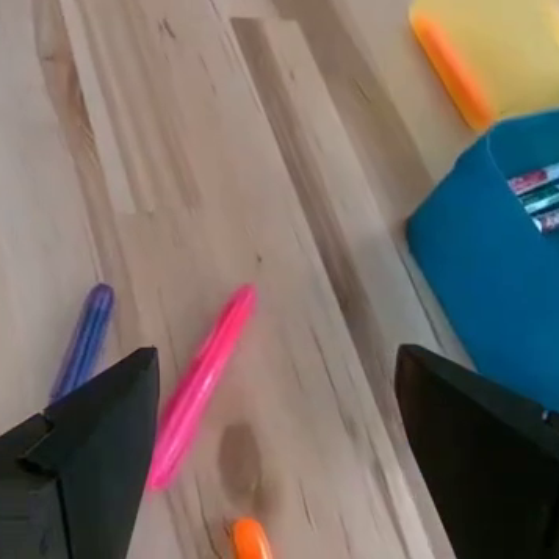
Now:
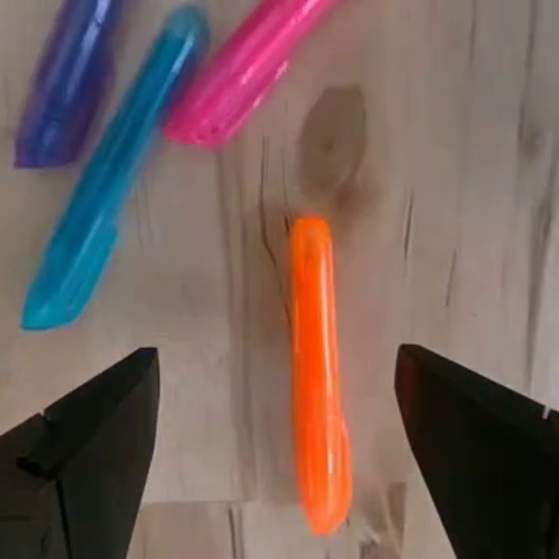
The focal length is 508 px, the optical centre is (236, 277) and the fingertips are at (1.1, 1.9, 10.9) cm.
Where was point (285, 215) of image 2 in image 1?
[224, 524]
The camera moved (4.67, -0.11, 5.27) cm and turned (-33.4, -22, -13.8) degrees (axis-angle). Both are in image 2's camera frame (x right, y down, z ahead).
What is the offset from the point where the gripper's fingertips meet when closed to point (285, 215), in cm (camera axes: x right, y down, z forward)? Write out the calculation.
Same point in image 1: (224, 524)
Lens distortion: small
Without the rotation = (224, 524) rotated by (33.4, 22, 13.8) degrees = (400, 228)
Parallax in x = 400 − 285 = 115 px
Pixels from centre = 400 − 236 = 164 px
Depth = (focal length × move right − pixels from centre × move ahead) ÷ parallax = (508 × 4.67 − 164 × 5.27) ÷ 115 = (2372.36 − 864.28) ÷ 115 = 1508.08 ÷ 115 = 13.1 cm
Right of the camera = (x − centre x) × depth ÷ focal length = (285 − 236) × 13.1 ÷ 508 = 1.3 cm
Down from the camera = (y − centre y) × depth ÷ focal length = (215 − 277) × 13.1 ÷ 508 = -1.6 cm
From the fingertips = (right, down, depth) − fingertips = (1.3, -1.6, 13.1) − (1.1, 1.9, 10.9) = (0.2, -3.5, 2.2) cm
Between the fingers? no
